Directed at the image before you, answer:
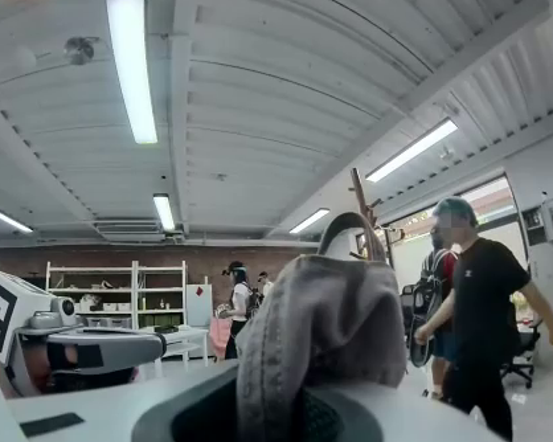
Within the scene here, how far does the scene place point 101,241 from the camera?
3758mm

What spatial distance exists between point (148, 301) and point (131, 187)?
94.50 inches

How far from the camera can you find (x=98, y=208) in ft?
9.75

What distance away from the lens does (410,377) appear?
199.7 cm

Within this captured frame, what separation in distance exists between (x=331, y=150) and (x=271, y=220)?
233.2 centimetres

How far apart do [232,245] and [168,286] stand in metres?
1.81

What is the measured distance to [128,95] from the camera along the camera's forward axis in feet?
3.64

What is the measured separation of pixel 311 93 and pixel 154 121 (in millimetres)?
1391

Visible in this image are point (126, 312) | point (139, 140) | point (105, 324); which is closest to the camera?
point (139, 140)

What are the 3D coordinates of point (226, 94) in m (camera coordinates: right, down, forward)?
(-0.429, -1.174, 1.712)

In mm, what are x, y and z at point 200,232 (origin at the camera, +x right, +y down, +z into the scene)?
(-1812, 233, 4577)

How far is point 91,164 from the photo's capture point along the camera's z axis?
2046 mm

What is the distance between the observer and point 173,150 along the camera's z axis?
6.458ft

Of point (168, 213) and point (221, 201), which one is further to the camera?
point (221, 201)

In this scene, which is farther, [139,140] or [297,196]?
[297,196]

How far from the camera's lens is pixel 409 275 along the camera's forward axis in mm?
3574

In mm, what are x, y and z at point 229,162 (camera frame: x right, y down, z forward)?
(-605, -788, 2604)

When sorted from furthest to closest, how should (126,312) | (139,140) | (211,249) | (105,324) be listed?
(211,249), (126,312), (105,324), (139,140)

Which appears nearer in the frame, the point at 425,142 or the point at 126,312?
the point at 425,142

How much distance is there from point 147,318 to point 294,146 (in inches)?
163.73

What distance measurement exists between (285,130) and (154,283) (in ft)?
13.44

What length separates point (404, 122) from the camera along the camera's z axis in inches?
72.31

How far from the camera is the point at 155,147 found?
6.968 ft
